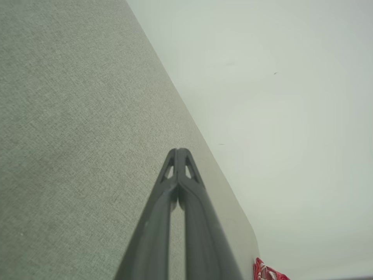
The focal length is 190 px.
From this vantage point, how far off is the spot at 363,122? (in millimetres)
580 millimetres, roughly.
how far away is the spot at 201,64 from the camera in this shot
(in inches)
Somewhere near 22.0 inches.
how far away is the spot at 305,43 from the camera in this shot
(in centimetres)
Approximately 49.0 centimetres.
